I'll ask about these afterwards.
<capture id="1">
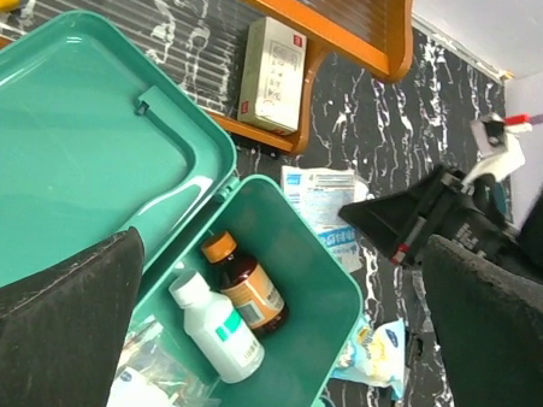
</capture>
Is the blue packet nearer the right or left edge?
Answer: Right
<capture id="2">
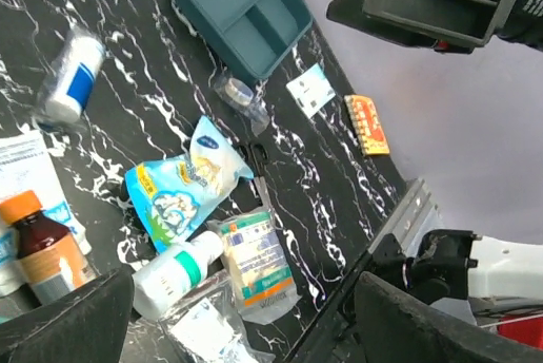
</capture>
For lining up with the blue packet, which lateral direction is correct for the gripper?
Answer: Left
